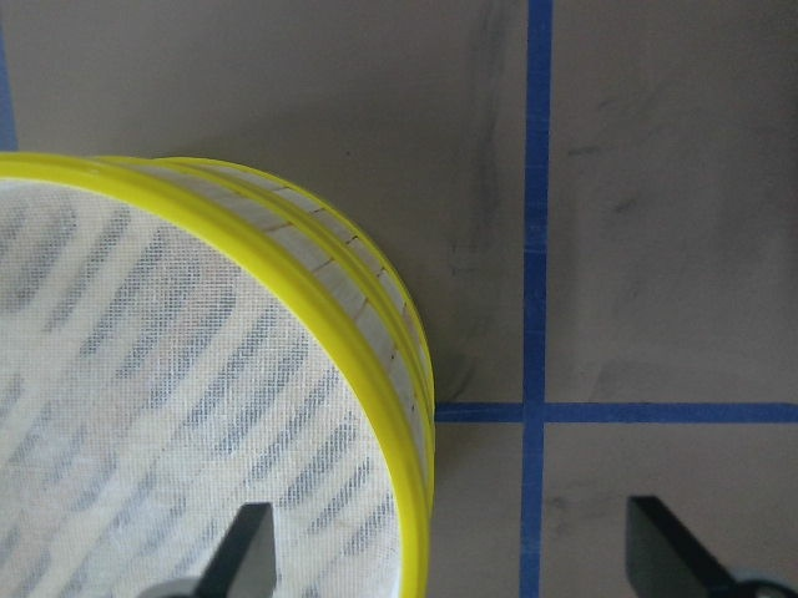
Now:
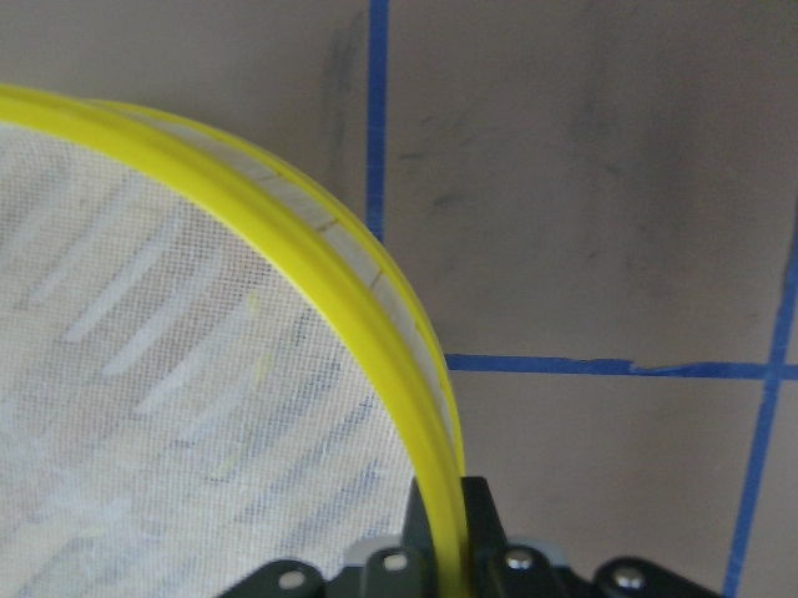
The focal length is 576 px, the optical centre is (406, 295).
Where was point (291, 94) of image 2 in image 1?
[427, 80]
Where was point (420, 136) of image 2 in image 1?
[596, 124]
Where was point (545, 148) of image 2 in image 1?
[763, 131]
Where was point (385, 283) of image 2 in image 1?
moved
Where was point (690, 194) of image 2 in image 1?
out of view
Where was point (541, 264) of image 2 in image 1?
[756, 282]
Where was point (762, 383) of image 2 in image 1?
out of view
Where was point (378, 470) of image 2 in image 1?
moved
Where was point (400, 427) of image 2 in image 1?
moved
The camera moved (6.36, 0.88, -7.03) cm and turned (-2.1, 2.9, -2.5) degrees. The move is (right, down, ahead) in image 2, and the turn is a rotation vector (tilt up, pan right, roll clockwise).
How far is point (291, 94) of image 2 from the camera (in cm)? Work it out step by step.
Same point in image 1: (427, 80)
Lens distortion: small
Without the rotation = (427, 80) rotated by (2.1, -2.9, 2.5) degrees = (408, 56)
Parallax in x = 408 - 291 = 117 px
Pixels from centre = 408 - 406 = 2 px
Depth = (focal length * move right - pixels from centre * move ahead) / parallax = (576 * 6.36 - 2 * (-7.03)) / 117 = (3663.36 - (-14.06)) / 117 = 3677.42 / 117 = 31.4 cm
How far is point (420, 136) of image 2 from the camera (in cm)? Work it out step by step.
Same point in image 1: (596, 124)
Lens distortion: small
Without the rotation = (596, 124) rotated by (2.1, -2.9, 2.5) degrees = (574, 111)
Parallax in x = 574 - 420 = 154 px
Pixels from centre = 574 - 406 = 168 px
Depth = (focal length * move right - pixels from centre * move ahead) / parallax = (576 * 6.36 - 168 * (-7.03)) / 154 = (3663.36 - (-1181.04)) / 154 = 4844.4 / 154 = 31.5 cm
